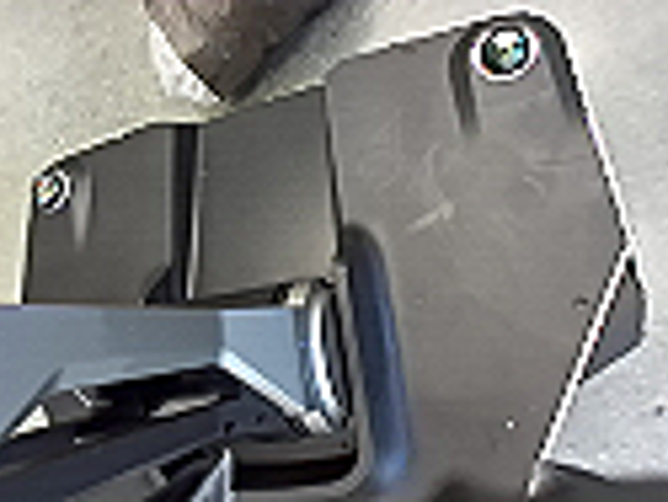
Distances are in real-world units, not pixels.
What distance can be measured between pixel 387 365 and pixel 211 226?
271 mm

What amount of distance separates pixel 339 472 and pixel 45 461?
246 millimetres

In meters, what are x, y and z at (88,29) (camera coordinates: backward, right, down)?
(-0.965, -0.499, -0.452)

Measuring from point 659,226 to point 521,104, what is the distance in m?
0.341

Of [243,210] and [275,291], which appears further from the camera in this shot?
[243,210]

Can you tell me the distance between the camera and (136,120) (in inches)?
35.59

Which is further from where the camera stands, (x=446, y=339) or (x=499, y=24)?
(x=499, y=24)

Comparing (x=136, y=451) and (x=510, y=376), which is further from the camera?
(x=510, y=376)

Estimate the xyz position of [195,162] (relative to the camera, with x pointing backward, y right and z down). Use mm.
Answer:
(-585, -170, -108)

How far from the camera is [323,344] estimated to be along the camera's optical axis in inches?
14.14

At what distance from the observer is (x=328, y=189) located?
50.2 centimetres

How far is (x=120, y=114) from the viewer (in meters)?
0.917

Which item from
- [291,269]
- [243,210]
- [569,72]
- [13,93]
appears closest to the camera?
[569,72]

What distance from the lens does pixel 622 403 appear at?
2.033ft

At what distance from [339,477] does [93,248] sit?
1.272 ft

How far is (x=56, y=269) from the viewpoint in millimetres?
575

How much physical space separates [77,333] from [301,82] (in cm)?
68.4

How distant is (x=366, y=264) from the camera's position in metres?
0.419

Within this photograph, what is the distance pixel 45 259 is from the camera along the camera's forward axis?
586 millimetres

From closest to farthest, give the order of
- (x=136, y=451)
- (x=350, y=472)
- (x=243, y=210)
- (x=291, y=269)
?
(x=136, y=451) < (x=350, y=472) < (x=291, y=269) < (x=243, y=210)

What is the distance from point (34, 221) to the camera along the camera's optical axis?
605 millimetres

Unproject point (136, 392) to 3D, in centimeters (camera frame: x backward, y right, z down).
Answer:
(-31.5, -13.1, 9.4)

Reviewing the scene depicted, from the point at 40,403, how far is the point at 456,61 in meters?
0.426
